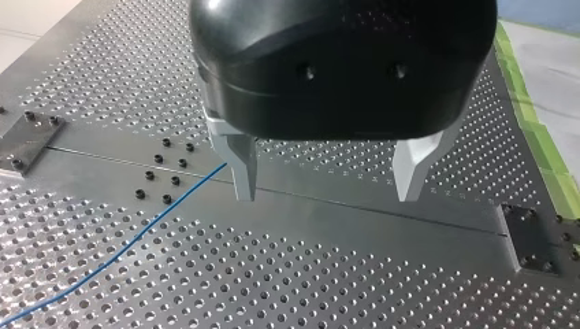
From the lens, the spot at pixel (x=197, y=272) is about 42.0 cm away.
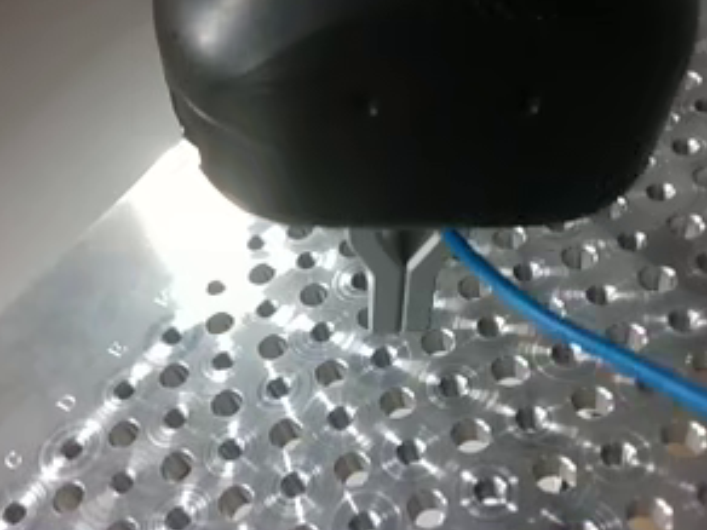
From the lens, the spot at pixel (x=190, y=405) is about 19.3 cm away.
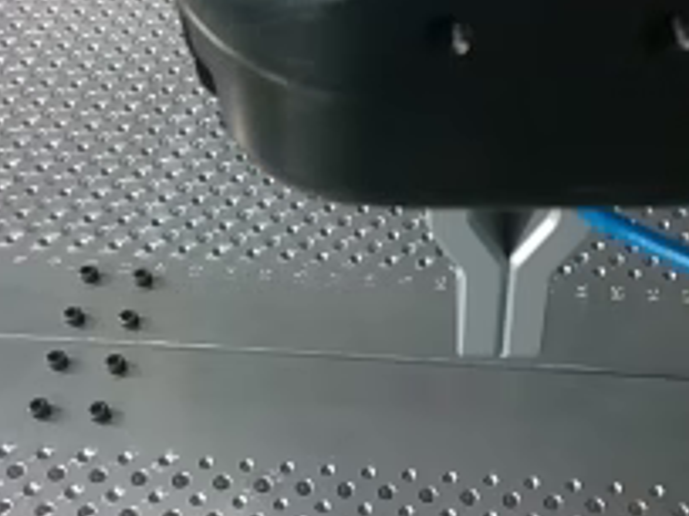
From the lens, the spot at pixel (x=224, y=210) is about 62.0 cm away.
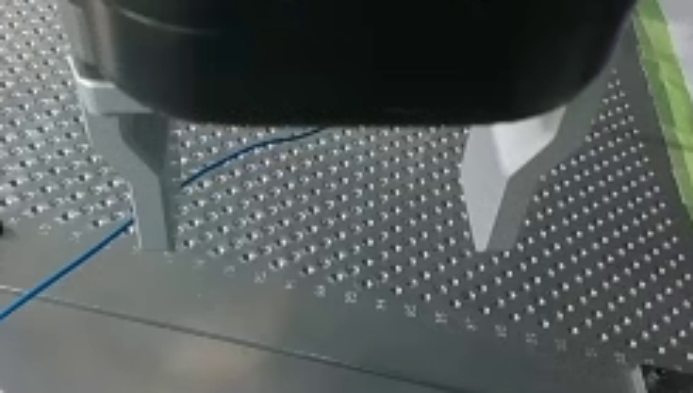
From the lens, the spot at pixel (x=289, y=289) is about 54.3 cm away.
